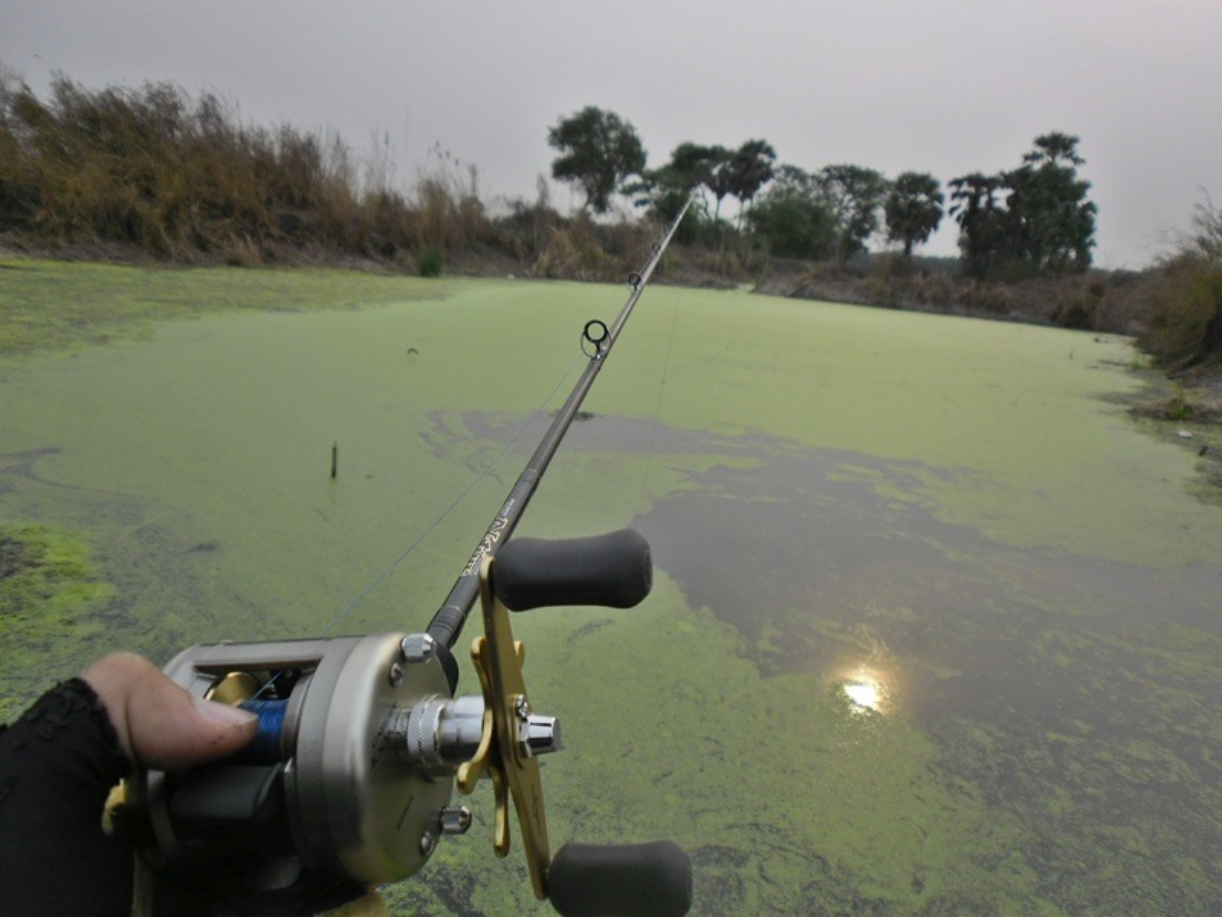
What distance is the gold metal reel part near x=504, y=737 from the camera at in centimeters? 22.8
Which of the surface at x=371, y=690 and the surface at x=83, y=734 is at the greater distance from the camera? surface at x=371, y=690
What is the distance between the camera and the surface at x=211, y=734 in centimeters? 20.9
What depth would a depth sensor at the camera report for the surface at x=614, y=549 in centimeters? 22.6
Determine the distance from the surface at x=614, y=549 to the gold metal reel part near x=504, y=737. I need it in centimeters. 5.3
